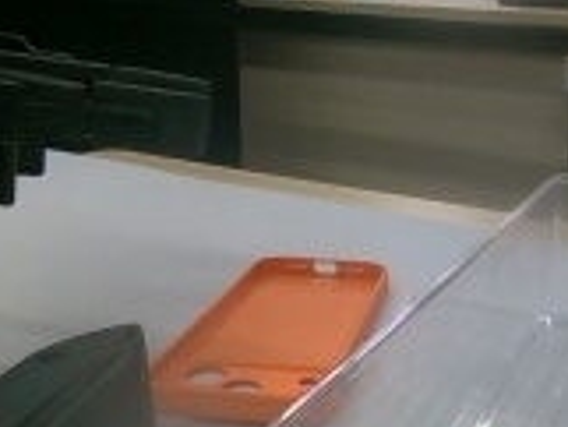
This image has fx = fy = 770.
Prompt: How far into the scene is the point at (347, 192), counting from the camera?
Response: Around 65.9 centimetres.

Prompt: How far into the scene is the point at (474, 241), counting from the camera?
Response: Around 47.6 centimetres.

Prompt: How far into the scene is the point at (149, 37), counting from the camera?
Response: Around 156.0 centimetres.

